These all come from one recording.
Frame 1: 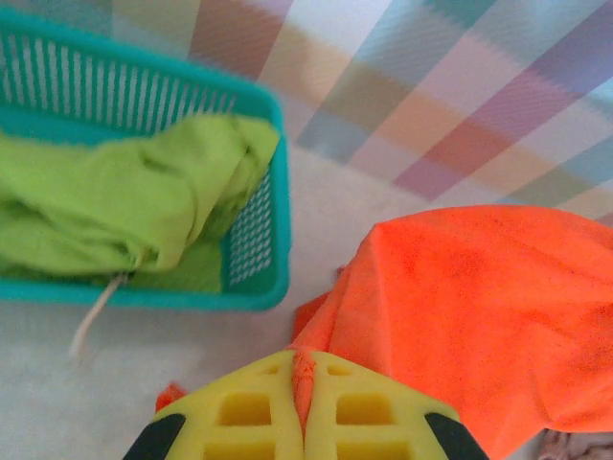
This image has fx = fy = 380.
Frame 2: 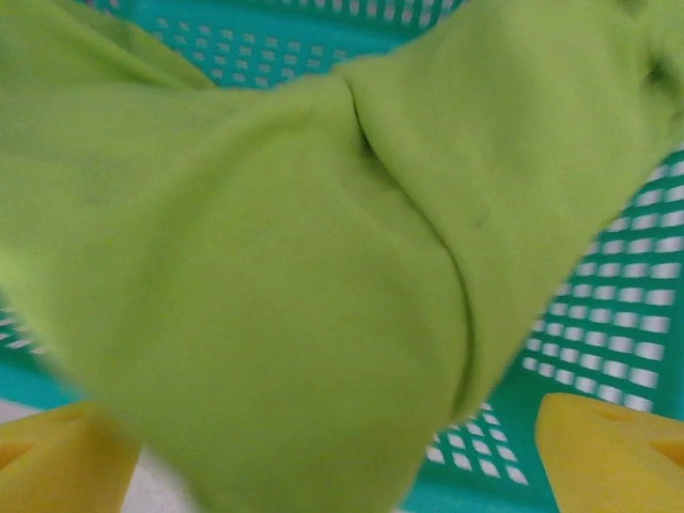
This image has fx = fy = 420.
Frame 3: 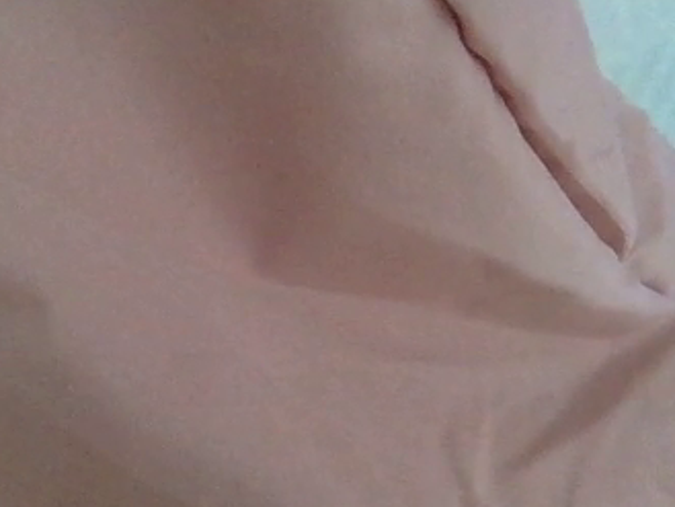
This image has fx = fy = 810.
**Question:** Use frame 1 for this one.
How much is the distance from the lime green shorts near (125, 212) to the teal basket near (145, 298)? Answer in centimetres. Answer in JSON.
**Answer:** {"estimate_cm": 8.5}

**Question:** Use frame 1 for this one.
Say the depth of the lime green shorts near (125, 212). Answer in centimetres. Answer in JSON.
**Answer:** {"estimate_cm": 23.2}

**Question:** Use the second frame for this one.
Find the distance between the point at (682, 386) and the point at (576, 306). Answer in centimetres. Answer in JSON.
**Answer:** {"estimate_cm": 5.9}

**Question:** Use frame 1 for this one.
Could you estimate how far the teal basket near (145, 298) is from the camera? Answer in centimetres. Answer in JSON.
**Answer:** {"estimate_cm": 28.8}

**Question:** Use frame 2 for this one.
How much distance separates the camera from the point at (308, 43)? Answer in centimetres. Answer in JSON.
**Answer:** {"estimate_cm": 26.3}

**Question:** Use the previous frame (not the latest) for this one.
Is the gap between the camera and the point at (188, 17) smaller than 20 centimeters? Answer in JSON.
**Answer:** {"estimate": false}

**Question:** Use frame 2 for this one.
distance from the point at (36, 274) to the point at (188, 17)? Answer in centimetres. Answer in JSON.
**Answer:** {"estimate_cm": 25.0}

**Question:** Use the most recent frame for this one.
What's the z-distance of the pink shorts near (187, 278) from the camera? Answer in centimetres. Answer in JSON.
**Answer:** {"estimate_cm": 12.2}

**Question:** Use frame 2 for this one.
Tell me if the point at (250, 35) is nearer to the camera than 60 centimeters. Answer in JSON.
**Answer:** {"estimate": true}

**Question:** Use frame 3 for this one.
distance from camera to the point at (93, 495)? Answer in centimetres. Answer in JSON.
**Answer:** {"estimate_cm": 10.6}

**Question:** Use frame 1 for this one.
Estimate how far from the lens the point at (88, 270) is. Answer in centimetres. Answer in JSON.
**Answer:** {"estimate_cm": 25.0}

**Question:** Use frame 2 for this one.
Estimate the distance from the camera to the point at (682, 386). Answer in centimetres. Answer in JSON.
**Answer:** {"estimate_cm": 14.2}

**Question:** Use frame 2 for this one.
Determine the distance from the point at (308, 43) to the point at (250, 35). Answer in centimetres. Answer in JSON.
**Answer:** {"estimate_cm": 3.8}

